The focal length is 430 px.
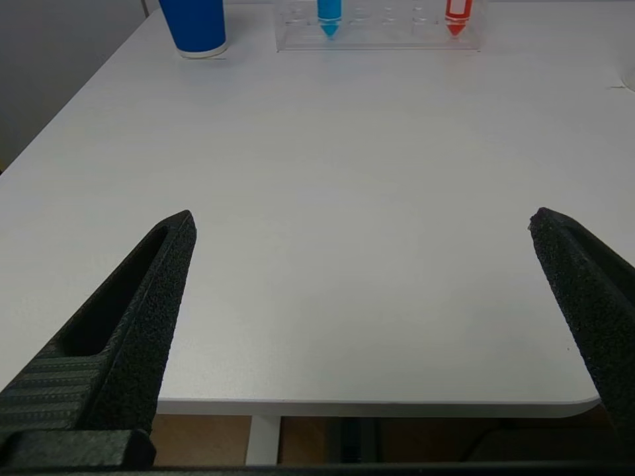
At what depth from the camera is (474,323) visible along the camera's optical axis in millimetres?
242

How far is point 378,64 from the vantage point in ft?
1.605

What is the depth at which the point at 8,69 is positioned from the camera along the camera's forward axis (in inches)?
30.73

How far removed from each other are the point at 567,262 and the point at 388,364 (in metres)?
0.141

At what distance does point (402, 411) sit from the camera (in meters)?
0.218

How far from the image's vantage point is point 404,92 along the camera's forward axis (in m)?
0.438

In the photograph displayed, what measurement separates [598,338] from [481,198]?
0.242 metres

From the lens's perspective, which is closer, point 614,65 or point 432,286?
point 432,286

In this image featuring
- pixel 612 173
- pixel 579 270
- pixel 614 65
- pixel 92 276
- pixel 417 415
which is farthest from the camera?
pixel 614 65

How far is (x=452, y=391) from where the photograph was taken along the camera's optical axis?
0.214 m

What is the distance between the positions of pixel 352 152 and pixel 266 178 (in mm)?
78

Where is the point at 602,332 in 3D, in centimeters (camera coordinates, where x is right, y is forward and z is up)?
(6.0, 8.7, -2.0)

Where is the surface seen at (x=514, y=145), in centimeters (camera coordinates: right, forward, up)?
(17.3, 36.4, 8.1)

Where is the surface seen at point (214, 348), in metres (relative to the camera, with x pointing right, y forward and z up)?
(-0.057, 0.239, -0.061)

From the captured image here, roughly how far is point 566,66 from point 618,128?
0.135 meters

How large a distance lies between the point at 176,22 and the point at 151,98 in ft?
0.347

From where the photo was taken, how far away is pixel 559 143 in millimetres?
364

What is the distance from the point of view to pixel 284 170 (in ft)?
1.147

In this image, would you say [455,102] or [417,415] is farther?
[455,102]

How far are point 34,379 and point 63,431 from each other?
0.56 inches

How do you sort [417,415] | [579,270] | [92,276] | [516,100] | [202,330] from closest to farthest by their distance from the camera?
[579,270]
[417,415]
[202,330]
[92,276]
[516,100]

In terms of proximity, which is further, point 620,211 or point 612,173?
point 612,173

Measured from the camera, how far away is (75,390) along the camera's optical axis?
7.0cm
